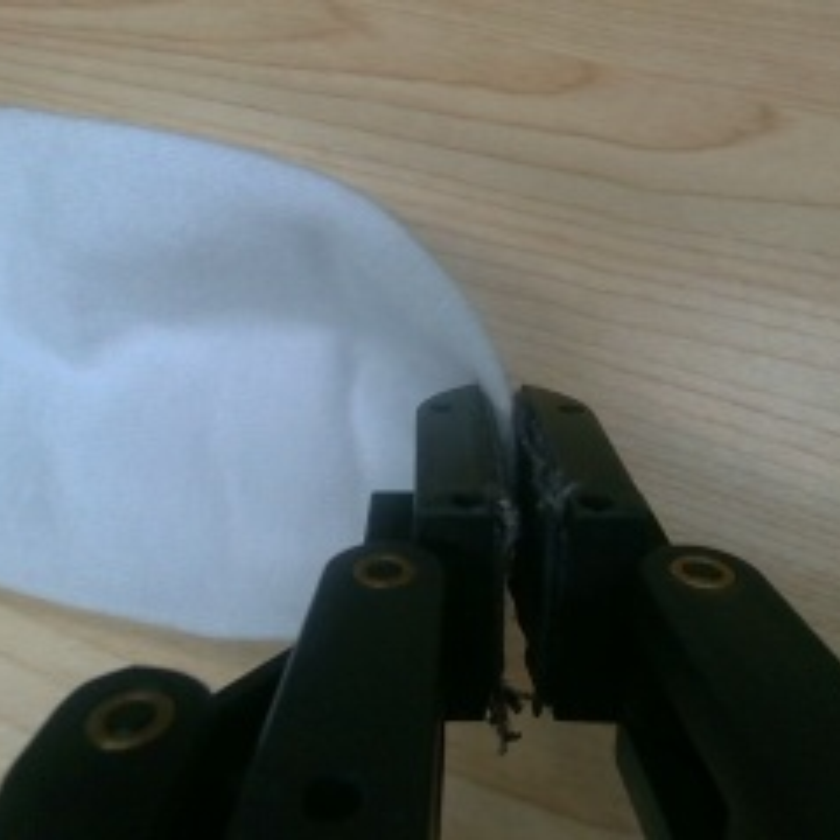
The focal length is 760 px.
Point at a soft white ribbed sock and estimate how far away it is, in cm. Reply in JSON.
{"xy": [71, 344], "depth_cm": 12.4}
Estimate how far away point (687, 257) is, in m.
0.13
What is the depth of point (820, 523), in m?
0.12
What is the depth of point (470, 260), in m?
0.14
